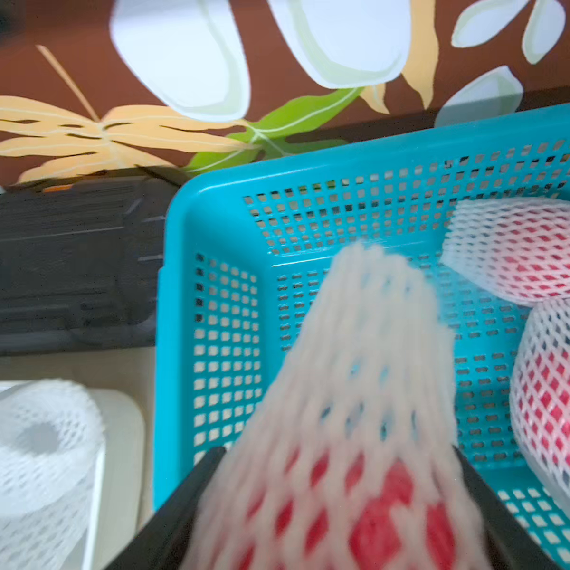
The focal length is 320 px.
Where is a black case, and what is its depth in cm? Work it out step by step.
Pixel: (43, 270)
Edge pixels: (41, 193), (52, 351)
Apparent span = sqrt((52 - 41)^2 + (351 - 193)^2) = 158 px
Actual span ≈ 13.7 cm
Depth = focal length * actual span / apparent span = 320 * 13.7 / 158 = 27.7 cm
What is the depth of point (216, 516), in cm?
6.2
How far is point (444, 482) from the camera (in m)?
0.067
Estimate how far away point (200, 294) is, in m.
0.229
